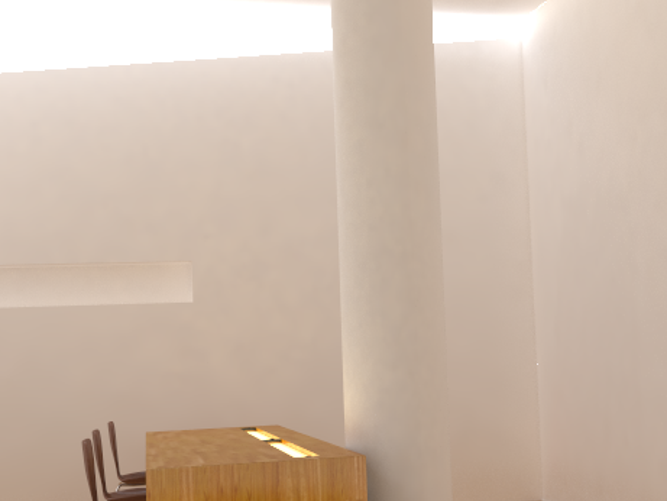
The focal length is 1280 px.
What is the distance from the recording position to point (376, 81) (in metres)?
5.19

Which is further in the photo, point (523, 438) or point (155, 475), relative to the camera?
point (523, 438)

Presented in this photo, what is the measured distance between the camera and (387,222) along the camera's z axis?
514cm

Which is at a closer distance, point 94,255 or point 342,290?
point 342,290

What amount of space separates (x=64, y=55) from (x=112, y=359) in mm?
1947

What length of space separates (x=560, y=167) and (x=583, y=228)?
0.56 meters

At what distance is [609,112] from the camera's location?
702cm

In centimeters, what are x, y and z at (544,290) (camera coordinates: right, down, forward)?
(137, 26, 827)

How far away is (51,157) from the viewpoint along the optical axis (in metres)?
8.18

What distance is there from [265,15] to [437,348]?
12.8ft

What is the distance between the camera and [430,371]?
202 inches

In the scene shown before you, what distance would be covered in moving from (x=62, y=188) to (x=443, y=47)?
2621 millimetres

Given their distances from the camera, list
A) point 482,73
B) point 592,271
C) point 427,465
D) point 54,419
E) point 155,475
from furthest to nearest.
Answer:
1. point 482,73
2. point 54,419
3. point 592,271
4. point 427,465
5. point 155,475

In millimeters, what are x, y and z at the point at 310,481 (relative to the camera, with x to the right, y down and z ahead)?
(-78, 813, 4569)

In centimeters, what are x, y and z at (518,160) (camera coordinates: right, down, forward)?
(125, -61, 860)

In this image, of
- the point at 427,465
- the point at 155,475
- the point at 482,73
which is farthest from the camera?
the point at 482,73

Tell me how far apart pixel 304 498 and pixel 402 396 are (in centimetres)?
70

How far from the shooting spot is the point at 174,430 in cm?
763

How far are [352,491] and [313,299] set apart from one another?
3781 mm

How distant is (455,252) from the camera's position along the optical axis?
8478mm

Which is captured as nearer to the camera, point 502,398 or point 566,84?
point 566,84

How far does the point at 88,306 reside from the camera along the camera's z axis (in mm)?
8124

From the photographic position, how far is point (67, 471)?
801cm
